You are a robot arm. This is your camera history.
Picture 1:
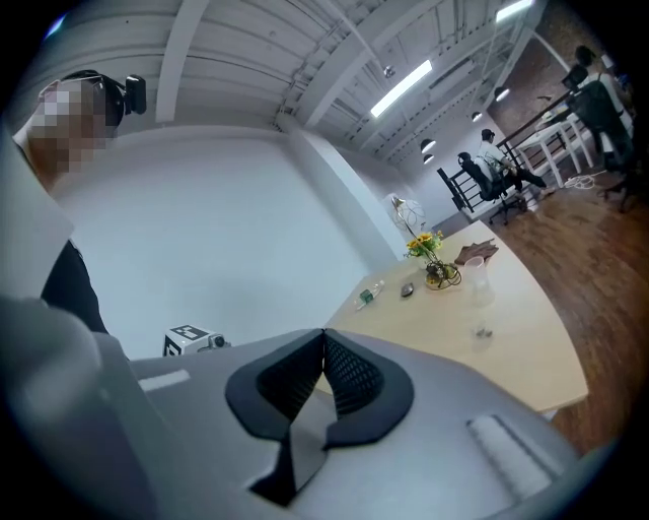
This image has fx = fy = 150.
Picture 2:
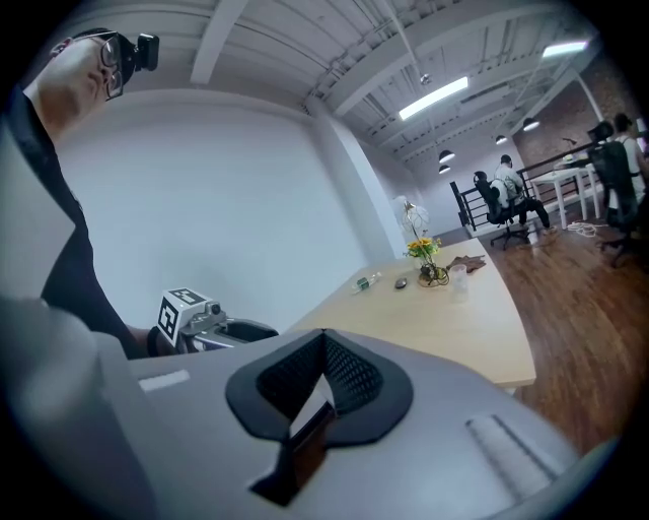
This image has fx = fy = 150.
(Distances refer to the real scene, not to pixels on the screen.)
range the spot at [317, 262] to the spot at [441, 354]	1.0 metres.
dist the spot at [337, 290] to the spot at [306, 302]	0.3 metres.
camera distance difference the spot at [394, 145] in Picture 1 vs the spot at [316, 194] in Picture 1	2.3 metres.
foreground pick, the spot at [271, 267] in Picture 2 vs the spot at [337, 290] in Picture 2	The spot at [271, 267] in Picture 2.
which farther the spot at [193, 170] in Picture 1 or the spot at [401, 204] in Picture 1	The spot at [193, 170] in Picture 1.
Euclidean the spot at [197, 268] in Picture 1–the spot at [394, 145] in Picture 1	5.4 metres.
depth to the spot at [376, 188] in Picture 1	3.0 metres.
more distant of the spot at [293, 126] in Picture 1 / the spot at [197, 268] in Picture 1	The spot at [293, 126] in Picture 1.
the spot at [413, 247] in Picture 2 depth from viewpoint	0.8 metres.
